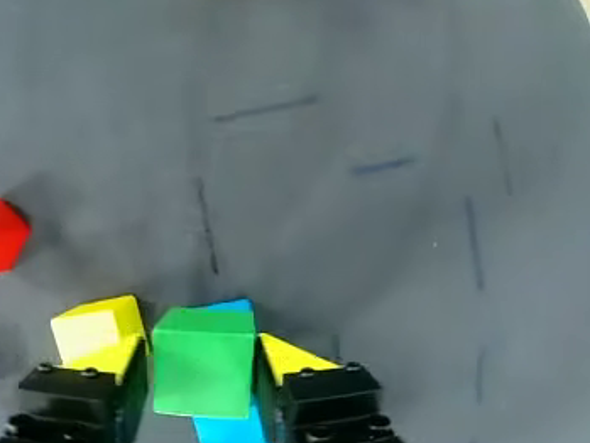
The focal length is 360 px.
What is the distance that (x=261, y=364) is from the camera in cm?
9.8

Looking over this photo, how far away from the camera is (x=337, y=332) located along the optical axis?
0.161 m

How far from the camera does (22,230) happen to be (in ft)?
0.447

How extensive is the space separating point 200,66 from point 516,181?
180mm

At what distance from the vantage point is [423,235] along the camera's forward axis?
166mm

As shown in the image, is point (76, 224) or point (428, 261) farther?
point (428, 261)

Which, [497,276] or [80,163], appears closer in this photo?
[80,163]

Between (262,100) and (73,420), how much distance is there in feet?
0.474

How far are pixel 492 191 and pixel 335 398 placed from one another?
15.0cm

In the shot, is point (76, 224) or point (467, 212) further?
point (467, 212)

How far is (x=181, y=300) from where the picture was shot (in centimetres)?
15.2

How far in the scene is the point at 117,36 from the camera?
0.148 metres

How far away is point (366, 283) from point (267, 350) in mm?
81

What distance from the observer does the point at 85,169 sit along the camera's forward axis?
14.6 cm

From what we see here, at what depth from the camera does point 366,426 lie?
0.222 ft

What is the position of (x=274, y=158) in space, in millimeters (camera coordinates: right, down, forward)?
(-9, -28, 158)

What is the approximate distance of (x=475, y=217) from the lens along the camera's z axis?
170 millimetres

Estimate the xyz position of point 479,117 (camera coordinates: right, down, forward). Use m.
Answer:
(0.104, -0.054, 0.171)

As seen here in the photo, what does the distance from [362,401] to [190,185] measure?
11.7cm

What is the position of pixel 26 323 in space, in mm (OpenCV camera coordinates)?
(-135, 56, 141)

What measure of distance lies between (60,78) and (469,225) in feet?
0.736
